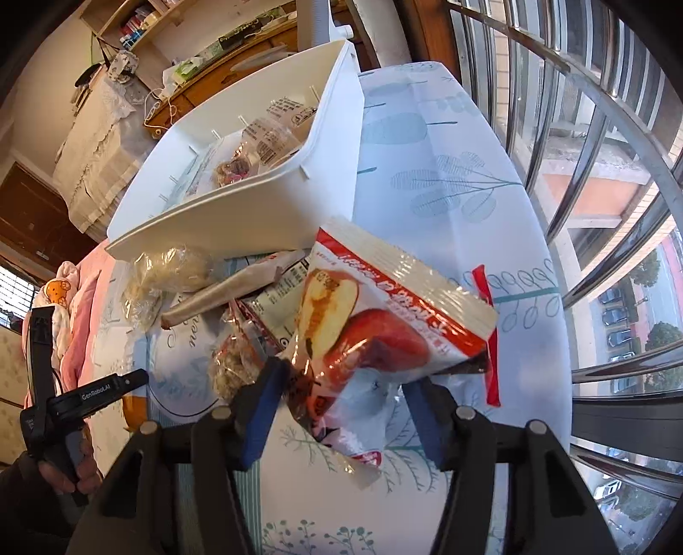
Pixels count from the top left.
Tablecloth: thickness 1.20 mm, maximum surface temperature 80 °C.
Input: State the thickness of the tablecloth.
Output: 1.20 mm
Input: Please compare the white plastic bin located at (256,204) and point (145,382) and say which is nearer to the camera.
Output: the white plastic bin located at (256,204)
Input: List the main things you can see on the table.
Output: There is a white plastic bin with packets inside, a red and white packet, and several other small wrapped packets.
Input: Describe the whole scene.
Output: A black gripper is at a cloth-covered table, with a red and white snack packet between its fingers. Other small packets lie on the table beside a white plastic bin that holds more of them. A barred window is on the right, and a room with furniture is on the left.
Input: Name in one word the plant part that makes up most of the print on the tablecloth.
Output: Leaves
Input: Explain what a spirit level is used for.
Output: A spirit level is used to check whether a surface is perfectly horizontal or vertical.
